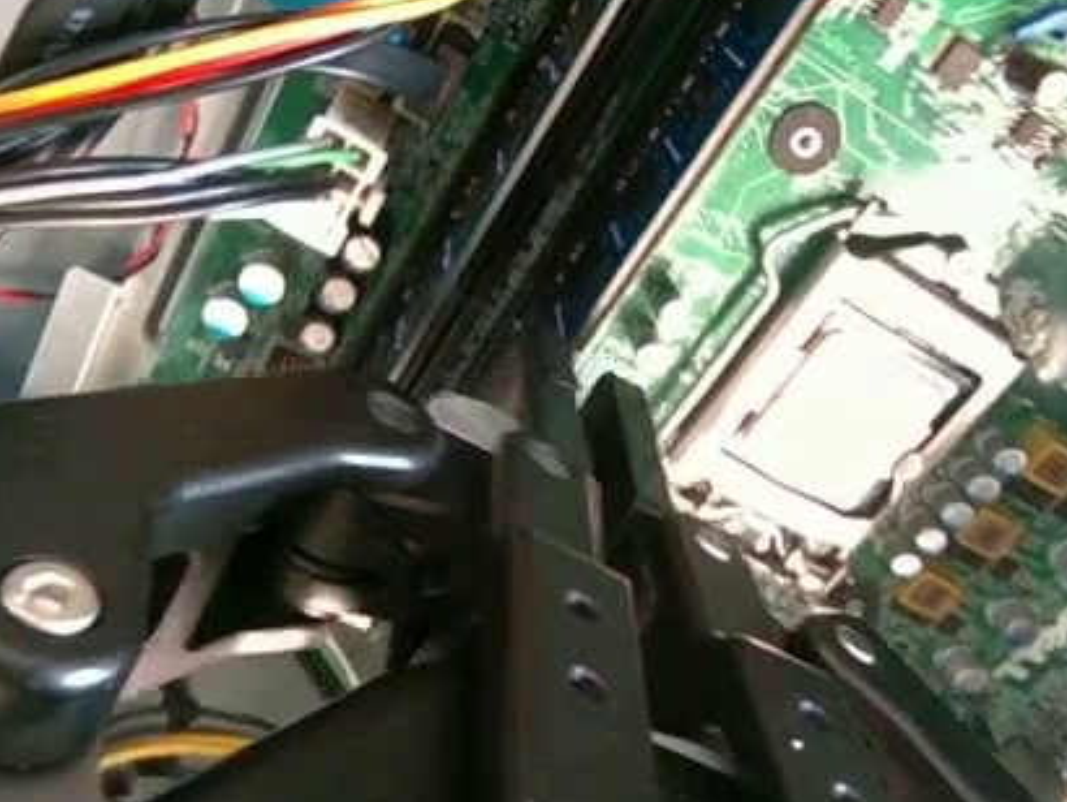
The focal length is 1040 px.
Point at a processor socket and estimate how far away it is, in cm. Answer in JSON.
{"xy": [875, 371], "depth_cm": 19.1}
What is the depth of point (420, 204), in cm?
17.0
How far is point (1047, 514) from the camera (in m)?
0.21
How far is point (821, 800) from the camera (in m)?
0.08
